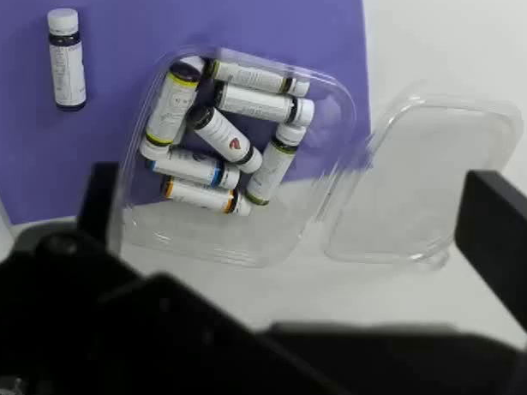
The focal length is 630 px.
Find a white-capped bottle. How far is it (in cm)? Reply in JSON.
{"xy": [243, 101], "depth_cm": 48.3}
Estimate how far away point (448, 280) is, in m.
0.62
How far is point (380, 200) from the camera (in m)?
0.56
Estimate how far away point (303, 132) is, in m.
0.51
